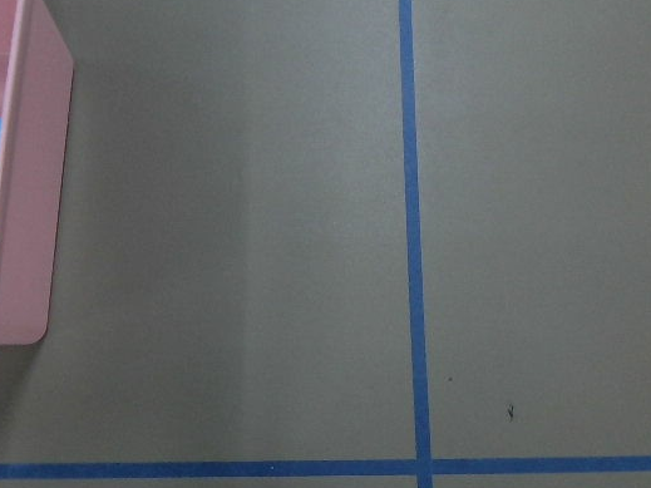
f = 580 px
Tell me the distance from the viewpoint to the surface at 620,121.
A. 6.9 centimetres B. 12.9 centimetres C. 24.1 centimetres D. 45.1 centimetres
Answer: D
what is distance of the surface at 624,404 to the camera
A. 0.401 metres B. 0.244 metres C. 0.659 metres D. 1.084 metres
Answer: A
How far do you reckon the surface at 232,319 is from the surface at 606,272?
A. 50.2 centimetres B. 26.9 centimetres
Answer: B
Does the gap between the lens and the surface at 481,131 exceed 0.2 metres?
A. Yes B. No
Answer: A
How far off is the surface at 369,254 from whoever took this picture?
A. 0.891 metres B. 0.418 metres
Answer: B
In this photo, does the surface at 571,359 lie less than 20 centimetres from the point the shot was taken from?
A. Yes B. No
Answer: B
